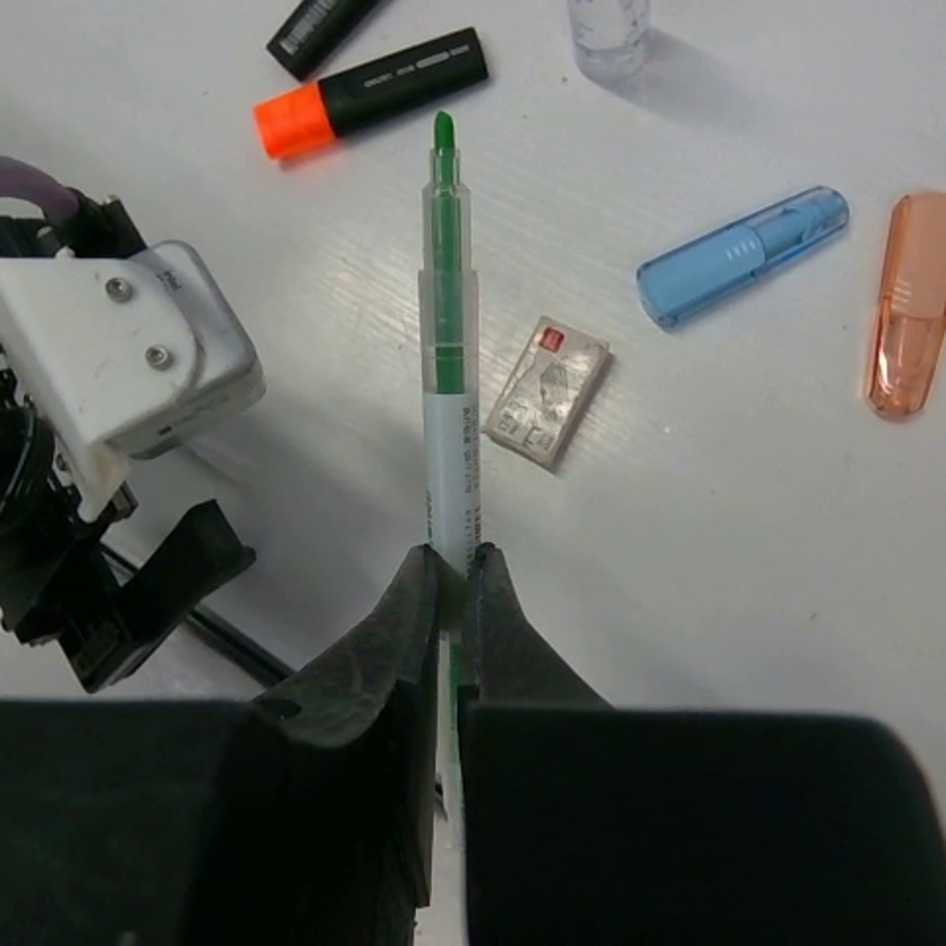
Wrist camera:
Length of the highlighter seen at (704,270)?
approximately 9 centimetres
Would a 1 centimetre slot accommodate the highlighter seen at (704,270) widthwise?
no
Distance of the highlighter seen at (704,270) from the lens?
approximately 30 centimetres
